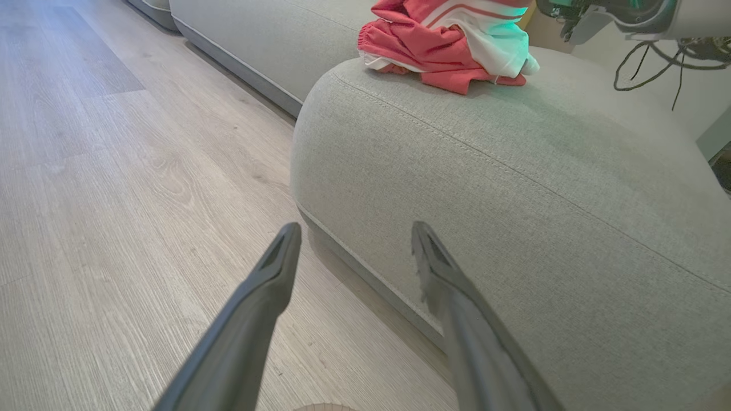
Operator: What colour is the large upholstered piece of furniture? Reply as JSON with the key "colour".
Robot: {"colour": "grey"}
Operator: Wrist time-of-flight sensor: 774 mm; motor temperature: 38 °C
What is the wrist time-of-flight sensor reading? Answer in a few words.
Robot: 774 mm
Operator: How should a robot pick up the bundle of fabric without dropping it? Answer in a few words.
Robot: Pinch several layers, lift slowly.
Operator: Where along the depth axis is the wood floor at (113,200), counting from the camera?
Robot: About 0.544 m from the camera.
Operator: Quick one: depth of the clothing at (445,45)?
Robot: 0.315 m from the camera.
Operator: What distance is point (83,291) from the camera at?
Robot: It's 0.406 m away.
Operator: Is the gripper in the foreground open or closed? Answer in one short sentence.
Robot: The gripper is open.
